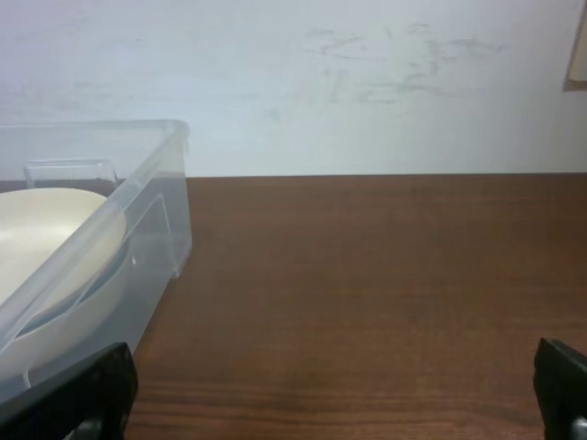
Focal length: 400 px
For the pale bowl at (11, 257) and the white wall at (305, 73), whose distance to the camera is larger? Answer in a sentence. Between the pale bowl at (11, 257) and the white wall at (305, 73), the one lying at greater depth is the white wall.
From where this photo was taken, how far away is pixel (33, 166)? Answer in a sentence. The picture puts pixel (33, 166) at a depth of 44.9 centimetres.
What is the distance between the camera and pixel (303, 377)? Answer in a sentence. Measured from the camera, pixel (303, 377) is 29.7 centimetres away.
From the camera, how far is pixel (585, 241)? Answer in a sentence. From the viewpoint of this photo, pixel (585, 241) is 42.4 centimetres away.
